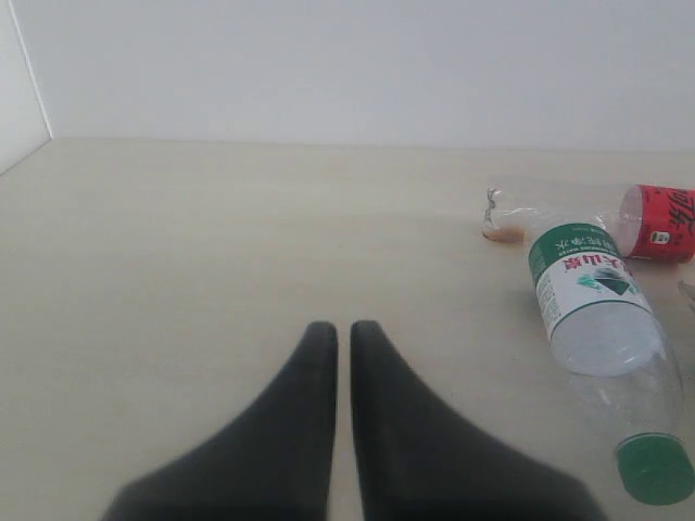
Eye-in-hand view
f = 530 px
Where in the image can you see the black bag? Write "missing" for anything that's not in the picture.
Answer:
missing
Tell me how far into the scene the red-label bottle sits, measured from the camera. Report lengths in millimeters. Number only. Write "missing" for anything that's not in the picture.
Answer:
433
